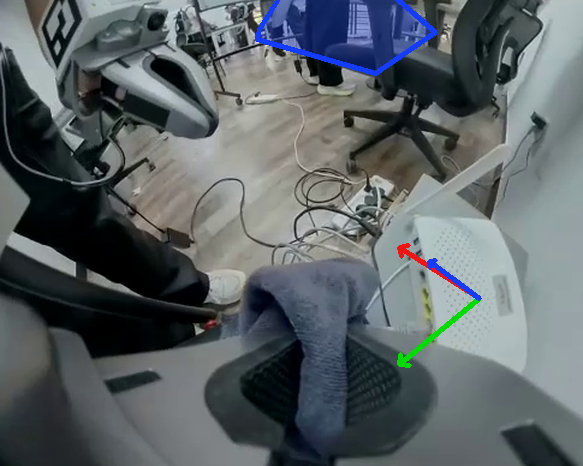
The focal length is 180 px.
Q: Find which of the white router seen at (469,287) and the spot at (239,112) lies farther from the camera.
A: spot at (239,112)
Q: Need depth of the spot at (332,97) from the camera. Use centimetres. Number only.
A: 113.4
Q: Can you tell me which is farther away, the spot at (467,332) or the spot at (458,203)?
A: spot at (458,203)
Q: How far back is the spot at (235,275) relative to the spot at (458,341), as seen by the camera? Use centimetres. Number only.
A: 47.7
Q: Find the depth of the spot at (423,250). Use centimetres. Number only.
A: 13.7
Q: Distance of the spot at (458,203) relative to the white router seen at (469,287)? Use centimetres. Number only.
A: 14.1
